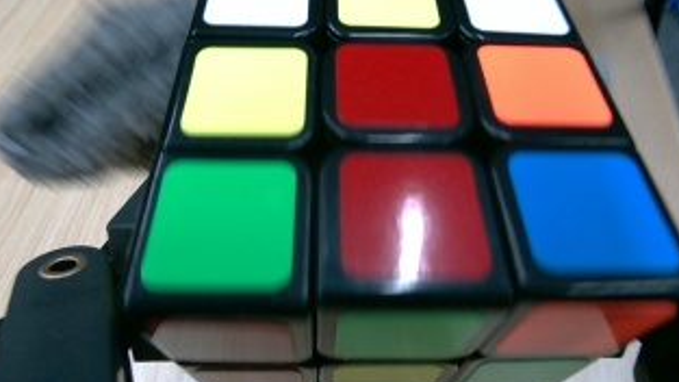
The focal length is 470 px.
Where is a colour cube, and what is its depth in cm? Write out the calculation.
Location: (406, 246)
Edge pixels: (151, 180), (660, 202)
Apparent span = √((660 - 151)² + (202 - 180)²) = 509 px
Physical span ≈ 7.2 cm
Distance from the camera = focal length · physical span / apparent span = 470 · 7.2 / 509 = 6.6 cm
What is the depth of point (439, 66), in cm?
7.9
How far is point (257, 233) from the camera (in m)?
0.064
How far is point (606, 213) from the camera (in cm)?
6.4
